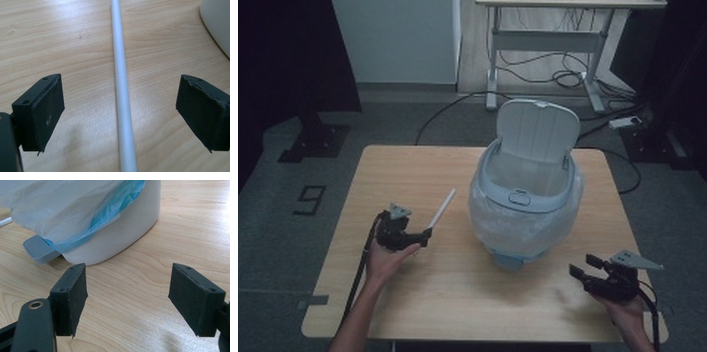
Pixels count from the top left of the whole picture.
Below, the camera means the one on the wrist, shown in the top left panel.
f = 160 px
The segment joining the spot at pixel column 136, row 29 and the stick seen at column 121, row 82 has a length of 0.091 metres.
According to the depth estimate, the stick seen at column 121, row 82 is 0.157 metres from the camera.
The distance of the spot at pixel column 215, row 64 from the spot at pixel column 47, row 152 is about 0.203 metres.
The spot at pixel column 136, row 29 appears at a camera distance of 0.209 metres.
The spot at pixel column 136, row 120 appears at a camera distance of 0.145 metres.
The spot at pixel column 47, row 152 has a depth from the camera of 0.124 metres.
